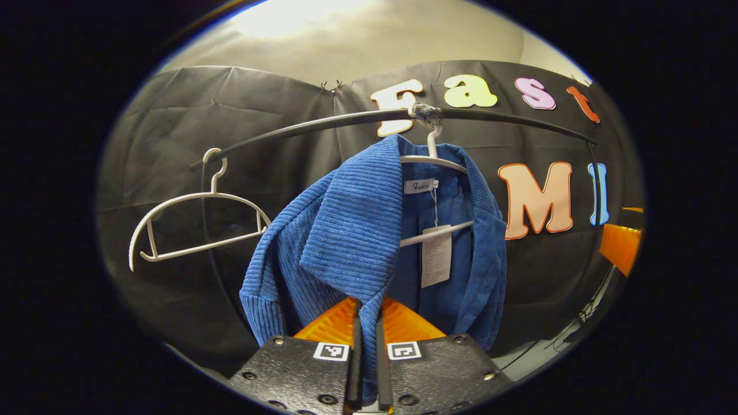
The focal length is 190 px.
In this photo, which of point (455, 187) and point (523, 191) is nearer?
point (455, 187)

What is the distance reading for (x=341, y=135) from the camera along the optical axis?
0.856 meters

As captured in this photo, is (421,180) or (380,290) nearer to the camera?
(380,290)

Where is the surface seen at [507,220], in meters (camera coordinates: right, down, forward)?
(0.485, 0.043, 0.512)

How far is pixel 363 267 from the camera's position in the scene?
106mm

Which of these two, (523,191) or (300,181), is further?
(300,181)

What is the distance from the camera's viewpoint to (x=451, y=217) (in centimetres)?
21.8

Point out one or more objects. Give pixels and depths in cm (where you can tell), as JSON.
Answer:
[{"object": "black rail", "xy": [323, 124], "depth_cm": 20.5}, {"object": "empty white hanger", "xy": [190, 225]}, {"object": "blue corduroy jacket", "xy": [351, 242], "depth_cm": 11.0}, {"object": "paper tag", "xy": [435, 256], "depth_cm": 21.0}]

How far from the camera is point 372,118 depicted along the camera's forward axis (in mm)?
201

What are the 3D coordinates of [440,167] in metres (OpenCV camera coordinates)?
(0.084, -0.057, 0.202)

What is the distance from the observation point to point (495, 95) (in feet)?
1.547

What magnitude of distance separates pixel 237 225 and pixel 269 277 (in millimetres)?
523

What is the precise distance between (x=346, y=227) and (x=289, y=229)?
4.2cm

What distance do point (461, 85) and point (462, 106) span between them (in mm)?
133

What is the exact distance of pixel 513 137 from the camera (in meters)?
0.476

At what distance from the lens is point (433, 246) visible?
0.208 metres

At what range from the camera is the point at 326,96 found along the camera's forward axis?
0.841 metres

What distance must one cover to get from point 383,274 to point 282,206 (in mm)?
636
